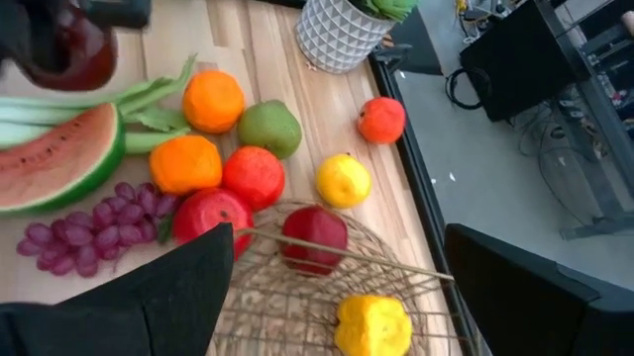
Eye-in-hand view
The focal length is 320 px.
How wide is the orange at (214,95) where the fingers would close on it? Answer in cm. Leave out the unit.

6.6

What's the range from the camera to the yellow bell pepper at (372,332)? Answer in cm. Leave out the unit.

34.0

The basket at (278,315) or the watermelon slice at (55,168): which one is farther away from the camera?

basket

